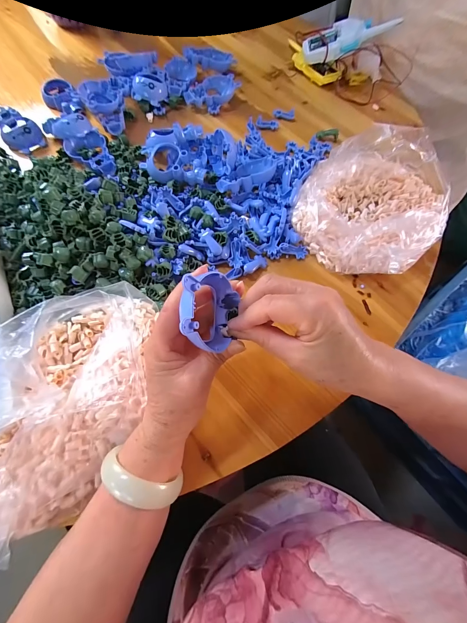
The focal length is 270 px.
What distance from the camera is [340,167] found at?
36.8cm

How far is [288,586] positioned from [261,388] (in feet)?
0.522

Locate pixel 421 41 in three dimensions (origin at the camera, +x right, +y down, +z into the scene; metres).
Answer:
(0.357, -0.514, 0.513)

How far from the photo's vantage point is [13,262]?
340 mm

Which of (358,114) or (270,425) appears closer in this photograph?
(270,425)

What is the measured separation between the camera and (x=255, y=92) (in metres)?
0.535

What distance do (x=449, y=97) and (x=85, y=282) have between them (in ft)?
2.500

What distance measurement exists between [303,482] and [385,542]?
0.178 metres

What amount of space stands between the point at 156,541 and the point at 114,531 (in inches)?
2.09

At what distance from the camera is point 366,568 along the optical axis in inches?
7.97

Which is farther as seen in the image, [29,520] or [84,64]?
[84,64]

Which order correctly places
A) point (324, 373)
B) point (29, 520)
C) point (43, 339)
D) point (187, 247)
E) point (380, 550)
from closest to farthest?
point (324, 373)
point (380, 550)
point (29, 520)
point (43, 339)
point (187, 247)

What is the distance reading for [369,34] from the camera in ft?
1.664

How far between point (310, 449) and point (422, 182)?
480 millimetres

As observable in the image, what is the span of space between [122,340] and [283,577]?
0.251 meters

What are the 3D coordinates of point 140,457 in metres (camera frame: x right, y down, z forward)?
(-0.075, 0.117, 0.218)

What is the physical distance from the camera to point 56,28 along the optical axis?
24.33 inches

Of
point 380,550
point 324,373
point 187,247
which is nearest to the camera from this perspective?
point 324,373

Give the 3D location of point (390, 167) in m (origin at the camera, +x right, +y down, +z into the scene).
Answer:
(0.236, -0.216, 0.406)

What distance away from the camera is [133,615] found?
0.380 meters

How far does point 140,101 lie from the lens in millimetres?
483

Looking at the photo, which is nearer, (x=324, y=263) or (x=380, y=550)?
(x=380, y=550)

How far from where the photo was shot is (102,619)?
7.78 inches
